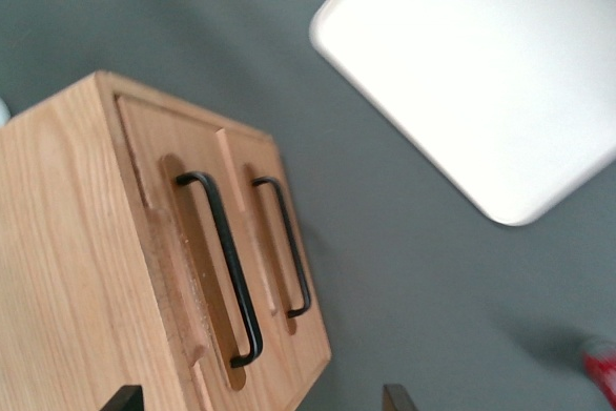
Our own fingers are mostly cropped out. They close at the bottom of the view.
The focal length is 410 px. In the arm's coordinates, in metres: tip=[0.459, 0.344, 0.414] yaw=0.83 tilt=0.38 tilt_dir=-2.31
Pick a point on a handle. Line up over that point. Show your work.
Handle: pixel (185, 179)
Spot straight below the gripper: (395, 252)
Error right in the image ≈ -0.136 m
Error up in the image ≈ 0.091 m
Image right, in the arm's axes = (cos(yaw), sin(yaw)) = (cos(0.83), sin(0.83)) = (0.675, 0.738)
Image up, in the arm's axes = (-sin(yaw), cos(yaw)) = (-0.738, 0.675)
Move = error right × image right + error up × image up = -0.136 × (0.675, 0.738) + 0.091 × (-0.738, 0.675) = (-0.159, -0.039) m
New position = tip + move = (0.459, 0.344) + (-0.159, -0.039) = (0.300, 0.305) m
Distance to move = √((-0.159)² + (-0.039)²) = 0.164 m
Lined up before moving (within 0.02 m)? 0.164 ≥ 0.02, so no
